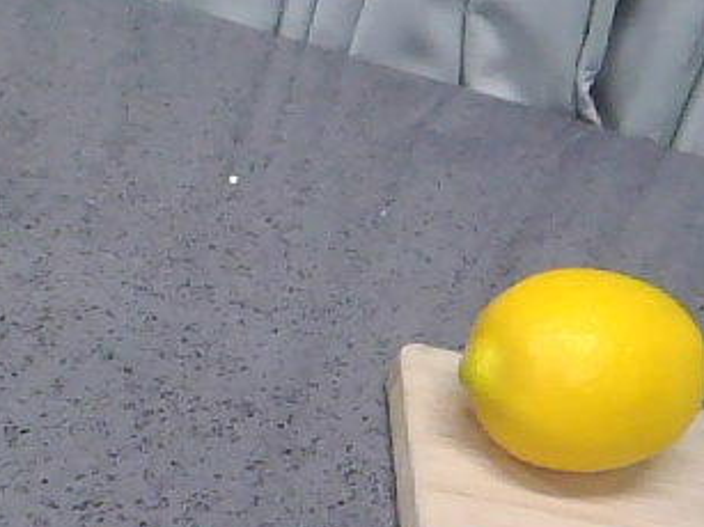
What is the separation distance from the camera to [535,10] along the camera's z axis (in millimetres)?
679

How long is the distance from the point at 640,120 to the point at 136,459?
0.476m

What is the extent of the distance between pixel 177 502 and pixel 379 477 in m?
0.070

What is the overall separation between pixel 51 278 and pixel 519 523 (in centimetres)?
18.8

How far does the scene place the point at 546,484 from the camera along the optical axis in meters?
0.362

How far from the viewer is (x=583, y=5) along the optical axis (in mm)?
671

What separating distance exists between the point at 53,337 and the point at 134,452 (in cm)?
5.9

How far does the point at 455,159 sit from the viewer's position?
61.0cm

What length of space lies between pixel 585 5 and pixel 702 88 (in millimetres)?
113

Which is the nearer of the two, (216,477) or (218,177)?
(216,477)

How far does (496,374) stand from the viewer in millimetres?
340

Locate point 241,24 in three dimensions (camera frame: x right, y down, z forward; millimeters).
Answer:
(-66, -143, 685)

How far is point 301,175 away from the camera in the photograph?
1.766ft

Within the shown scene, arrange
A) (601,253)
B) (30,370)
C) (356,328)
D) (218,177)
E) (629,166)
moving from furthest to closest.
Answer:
1. (629,166)
2. (601,253)
3. (218,177)
4. (356,328)
5. (30,370)

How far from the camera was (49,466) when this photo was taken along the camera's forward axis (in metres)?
0.332

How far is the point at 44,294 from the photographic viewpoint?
40.1 cm

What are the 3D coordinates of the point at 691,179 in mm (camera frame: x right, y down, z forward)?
(207, -51, 690)

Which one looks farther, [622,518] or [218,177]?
[218,177]

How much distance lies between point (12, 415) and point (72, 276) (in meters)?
0.081

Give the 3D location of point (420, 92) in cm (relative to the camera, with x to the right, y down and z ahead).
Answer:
(4.1, -10.2, 67.8)

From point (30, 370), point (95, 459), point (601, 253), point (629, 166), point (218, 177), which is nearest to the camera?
point (95, 459)

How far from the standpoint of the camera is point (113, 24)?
0.624m
